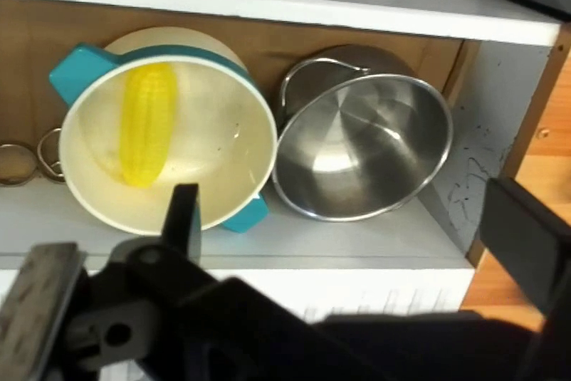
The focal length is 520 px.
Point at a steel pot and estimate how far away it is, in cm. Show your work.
Position in the image: (364, 117)
Edge pixels: (356, 219), (371, 47)
Size in pixels = sqrt((371 - 356)^2 + (219 - 47)^2) = 173 px
Real size ≈ 12.4 cm
Distance = focal length * real size / size in pixels = 520 * 12.4 / 173 = 37.3 cm
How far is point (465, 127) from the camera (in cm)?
36.6
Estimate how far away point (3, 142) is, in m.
0.35
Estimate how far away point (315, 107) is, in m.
0.34
